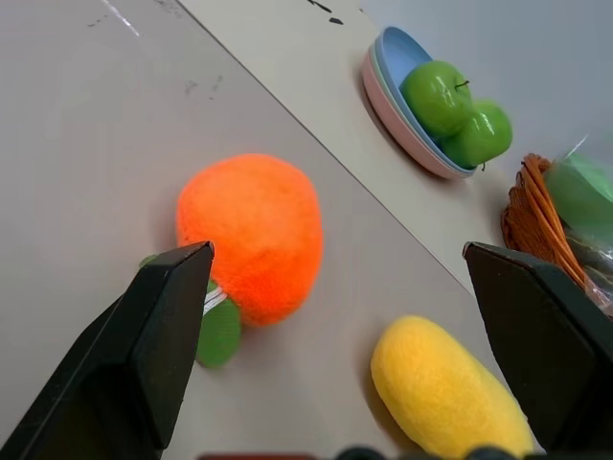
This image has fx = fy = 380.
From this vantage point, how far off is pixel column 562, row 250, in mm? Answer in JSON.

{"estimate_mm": 375}

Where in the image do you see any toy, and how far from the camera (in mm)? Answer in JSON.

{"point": [251, 235], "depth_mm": 147}

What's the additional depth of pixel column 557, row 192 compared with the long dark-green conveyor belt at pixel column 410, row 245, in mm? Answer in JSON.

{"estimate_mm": null}

